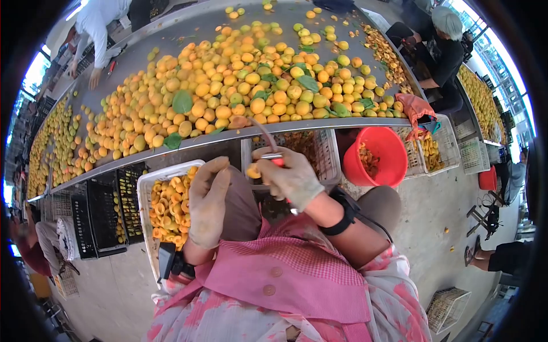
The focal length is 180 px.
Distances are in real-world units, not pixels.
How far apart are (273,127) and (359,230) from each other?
0.33 metres

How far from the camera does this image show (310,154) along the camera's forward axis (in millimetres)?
882

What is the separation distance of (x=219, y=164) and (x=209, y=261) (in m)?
0.17

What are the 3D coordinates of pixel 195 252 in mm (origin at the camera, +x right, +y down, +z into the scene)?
(-125, 115, 250)

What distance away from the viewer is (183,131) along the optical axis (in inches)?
17.10

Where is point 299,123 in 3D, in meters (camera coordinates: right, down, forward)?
(0.071, -0.159, 0.453)

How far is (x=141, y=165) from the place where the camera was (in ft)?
2.76

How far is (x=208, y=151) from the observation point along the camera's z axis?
0.88 meters

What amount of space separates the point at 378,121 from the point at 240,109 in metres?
0.42

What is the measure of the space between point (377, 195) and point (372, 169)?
54.9 cm

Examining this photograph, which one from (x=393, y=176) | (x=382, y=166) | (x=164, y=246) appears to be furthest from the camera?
(x=382, y=166)

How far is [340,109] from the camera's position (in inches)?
17.52

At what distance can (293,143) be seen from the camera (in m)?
0.90

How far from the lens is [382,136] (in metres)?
0.69

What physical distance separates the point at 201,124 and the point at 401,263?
0.60 metres

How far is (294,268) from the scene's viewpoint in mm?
247

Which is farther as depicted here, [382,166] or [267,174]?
[382,166]

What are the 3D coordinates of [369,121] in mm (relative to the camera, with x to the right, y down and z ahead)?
(295, -184, 457)

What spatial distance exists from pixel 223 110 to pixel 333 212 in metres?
0.37

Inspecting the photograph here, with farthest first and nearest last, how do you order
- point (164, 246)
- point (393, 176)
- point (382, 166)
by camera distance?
point (382, 166) > point (393, 176) > point (164, 246)

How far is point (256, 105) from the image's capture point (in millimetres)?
446

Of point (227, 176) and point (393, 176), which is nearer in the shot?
point (227, 176)
